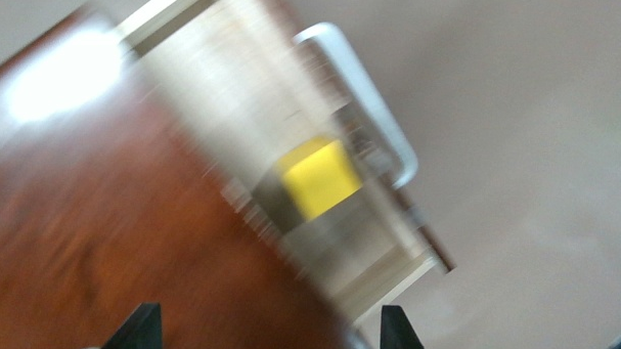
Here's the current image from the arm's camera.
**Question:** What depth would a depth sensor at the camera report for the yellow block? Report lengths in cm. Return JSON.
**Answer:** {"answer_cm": 37.6}

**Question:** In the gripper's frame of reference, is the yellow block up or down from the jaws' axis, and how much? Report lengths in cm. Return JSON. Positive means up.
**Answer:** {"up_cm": 3.7}

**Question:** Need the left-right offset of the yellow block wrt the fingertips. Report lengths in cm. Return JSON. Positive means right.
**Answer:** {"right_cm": 3.0}

